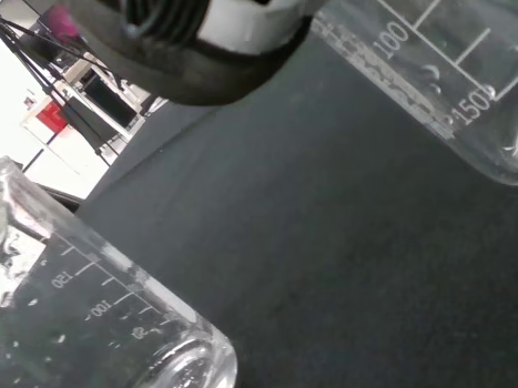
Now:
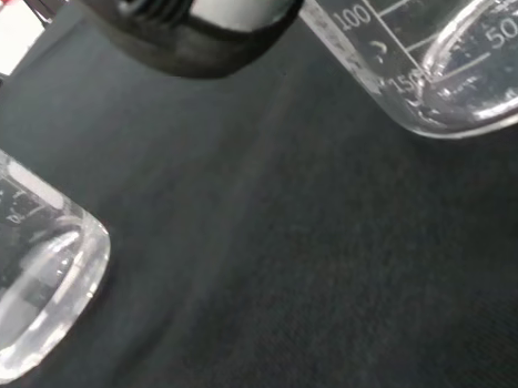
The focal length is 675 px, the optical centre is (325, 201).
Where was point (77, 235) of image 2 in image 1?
[205, 351]
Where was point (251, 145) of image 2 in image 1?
[381, 253]
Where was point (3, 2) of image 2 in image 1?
[55, 133]
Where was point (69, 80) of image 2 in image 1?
[155, 200]
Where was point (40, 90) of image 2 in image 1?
[124, 211]
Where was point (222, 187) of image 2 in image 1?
[357, 296]
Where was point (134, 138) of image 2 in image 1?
[242, 251]
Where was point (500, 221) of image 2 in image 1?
out of view
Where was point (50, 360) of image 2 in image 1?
out of view
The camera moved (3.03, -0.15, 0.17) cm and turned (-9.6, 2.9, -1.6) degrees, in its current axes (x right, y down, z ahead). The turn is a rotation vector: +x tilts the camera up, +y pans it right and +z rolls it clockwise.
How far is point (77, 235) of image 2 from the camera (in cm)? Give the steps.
In image 1: (205, 351)
Lens distortion: small
Without the rotation = (205, 351) rotated by (9.6, -2.9, 1.6) degrees = (170, 233)
Shift in x = 170 - 77 = 93 px
Pixels from centre = 170 - 325 = -155 px
Depth = (focal length * move right - pixels from centre * move ahead) / shift = (675 * 3.03 - (-155) * 0.17) / 93 = (2045.25 - (-26.35)) / 93 = 2071.6 / 93 = 22.3 cm
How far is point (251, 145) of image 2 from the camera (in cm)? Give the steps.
In image 1: (381, 253)
Lens distortion: small
Without the rotation = (381, 253) rotated by (9.6, -2.9, 1.6) degrees = (347, 141)
Shift in x = 347 - 251 = 96 px
Pixels from centre = 347 - 325 = 22 px
Depth = (focal length * move right - pixels from centre * move ahead) / shift = (675 * 3.03 - 22 * 0.17) / 96 = (2045.25 - 3.74) / 96 = 2041.51 / 96 = 21.3 cm
